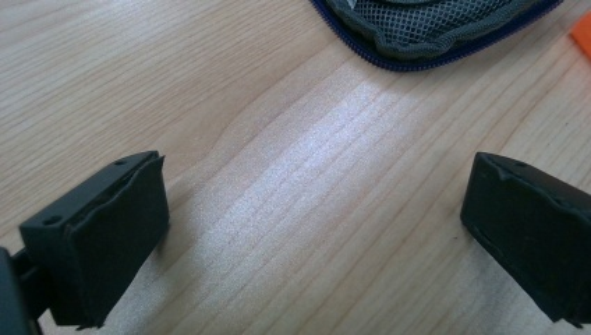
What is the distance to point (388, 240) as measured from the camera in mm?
95

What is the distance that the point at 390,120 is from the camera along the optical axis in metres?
0.112

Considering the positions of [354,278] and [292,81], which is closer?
[354,278]

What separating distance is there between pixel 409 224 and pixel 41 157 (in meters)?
0.128

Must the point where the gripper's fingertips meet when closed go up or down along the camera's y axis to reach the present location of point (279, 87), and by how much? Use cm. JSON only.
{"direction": "up", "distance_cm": 3.3}

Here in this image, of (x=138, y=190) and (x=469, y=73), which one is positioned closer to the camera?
(x=138, y=190)

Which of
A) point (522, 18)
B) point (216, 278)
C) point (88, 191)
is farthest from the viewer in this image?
point (522, 18)

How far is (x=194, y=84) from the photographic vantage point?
11.7cm

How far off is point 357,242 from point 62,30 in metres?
0.147

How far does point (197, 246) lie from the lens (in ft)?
0.307

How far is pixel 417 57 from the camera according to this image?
0.116 m

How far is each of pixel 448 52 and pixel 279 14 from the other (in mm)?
71

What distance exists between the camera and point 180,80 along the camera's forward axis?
0.118m

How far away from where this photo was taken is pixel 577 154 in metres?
0.107

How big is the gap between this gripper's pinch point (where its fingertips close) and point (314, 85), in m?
0.034

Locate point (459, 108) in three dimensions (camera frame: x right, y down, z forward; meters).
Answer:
(0.062, -0.023, 0.114)

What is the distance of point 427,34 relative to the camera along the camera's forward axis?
4.35 inches

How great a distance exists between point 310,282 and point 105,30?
131 millimetres

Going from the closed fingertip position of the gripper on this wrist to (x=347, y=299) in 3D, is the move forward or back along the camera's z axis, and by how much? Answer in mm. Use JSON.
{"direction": "back", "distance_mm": 24}

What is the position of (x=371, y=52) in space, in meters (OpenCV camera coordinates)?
(0.030, -0.046, 0.120)

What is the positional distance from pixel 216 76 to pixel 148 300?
82mm

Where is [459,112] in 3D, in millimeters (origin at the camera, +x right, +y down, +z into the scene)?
(62, -21, 113)

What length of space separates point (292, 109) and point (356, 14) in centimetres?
4.6

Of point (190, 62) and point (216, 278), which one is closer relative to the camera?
point (216, 278)

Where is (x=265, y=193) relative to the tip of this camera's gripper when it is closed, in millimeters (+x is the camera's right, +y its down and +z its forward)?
(-20, 7, -11)

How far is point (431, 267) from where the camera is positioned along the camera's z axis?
92 millimetres

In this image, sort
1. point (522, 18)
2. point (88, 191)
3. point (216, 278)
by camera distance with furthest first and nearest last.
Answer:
1. point (522, 18)
2. point (216, 278)
3. point (88, 191)
